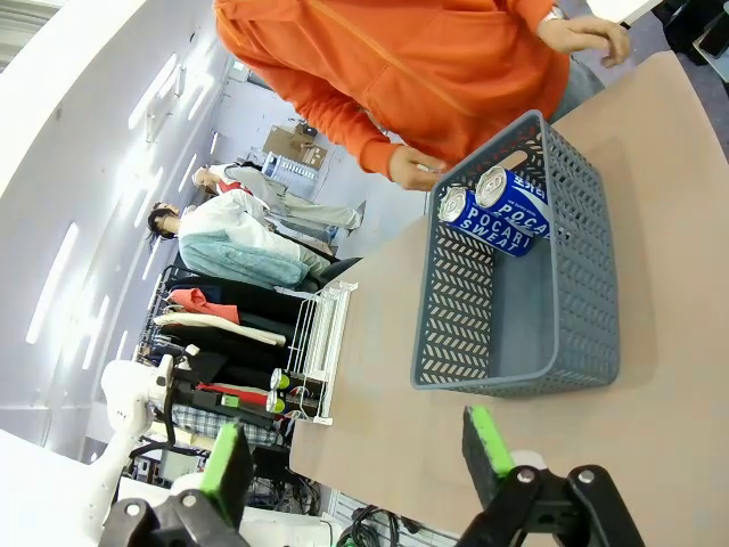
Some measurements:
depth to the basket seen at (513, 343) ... 52cm
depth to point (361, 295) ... 104cm
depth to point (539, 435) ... 43cm
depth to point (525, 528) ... 8cm
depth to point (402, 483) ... 62cm
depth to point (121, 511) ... 8cm
